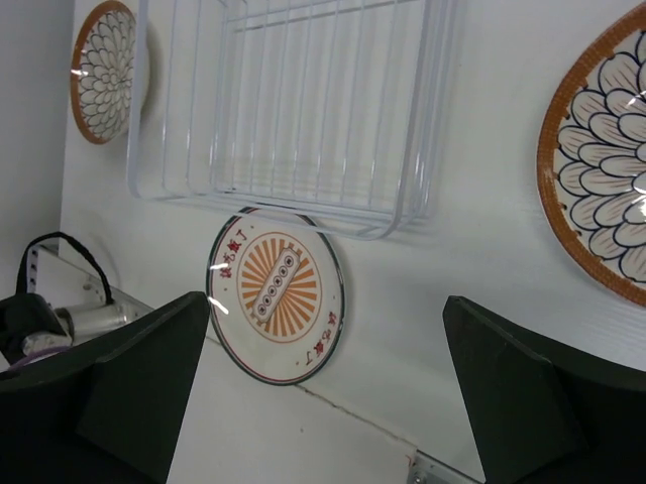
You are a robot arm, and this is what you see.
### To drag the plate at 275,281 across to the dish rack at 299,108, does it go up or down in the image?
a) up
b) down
a

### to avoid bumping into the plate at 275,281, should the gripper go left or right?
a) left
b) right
b

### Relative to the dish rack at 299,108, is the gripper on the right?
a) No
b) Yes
b

